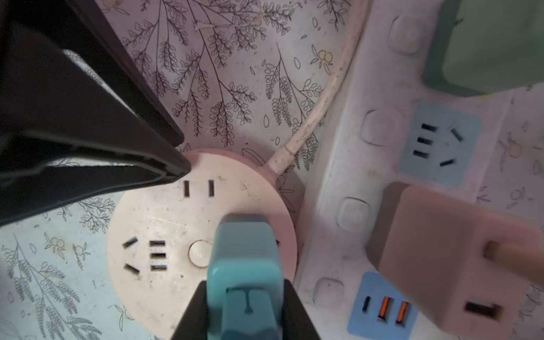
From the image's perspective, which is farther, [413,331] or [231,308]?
[413,331]

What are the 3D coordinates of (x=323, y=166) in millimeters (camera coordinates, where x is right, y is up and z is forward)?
(26, 2, 125)

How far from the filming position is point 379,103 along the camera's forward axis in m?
0.119

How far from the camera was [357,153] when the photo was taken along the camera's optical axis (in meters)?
0.121

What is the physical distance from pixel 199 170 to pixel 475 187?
0.454 feet

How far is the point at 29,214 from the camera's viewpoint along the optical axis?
67 mm

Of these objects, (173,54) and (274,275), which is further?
(173,54)

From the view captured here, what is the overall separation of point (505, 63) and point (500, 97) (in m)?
0.052

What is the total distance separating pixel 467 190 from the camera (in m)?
0.130

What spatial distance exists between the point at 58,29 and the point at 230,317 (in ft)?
0.287

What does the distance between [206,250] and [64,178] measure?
7.0cm

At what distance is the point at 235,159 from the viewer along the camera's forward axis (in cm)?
11.8

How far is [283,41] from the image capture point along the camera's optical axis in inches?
5.45

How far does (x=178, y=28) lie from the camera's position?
131 mm

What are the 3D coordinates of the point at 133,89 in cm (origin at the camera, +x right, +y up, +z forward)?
(-5.1, 2.8, 8.0)

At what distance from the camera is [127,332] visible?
0.152 m

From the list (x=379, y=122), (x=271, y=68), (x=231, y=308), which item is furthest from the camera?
(x=271, y=68)

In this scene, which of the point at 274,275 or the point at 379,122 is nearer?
the point at 274,275

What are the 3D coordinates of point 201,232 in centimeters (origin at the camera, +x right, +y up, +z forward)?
(-3.7, -3.0, 11.9)

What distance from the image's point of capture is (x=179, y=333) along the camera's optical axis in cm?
6.1

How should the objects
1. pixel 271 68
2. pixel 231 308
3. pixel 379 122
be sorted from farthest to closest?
pixel 271 68 > pixel 379 122 > pixel 231 308

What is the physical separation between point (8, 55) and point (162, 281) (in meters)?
0.114
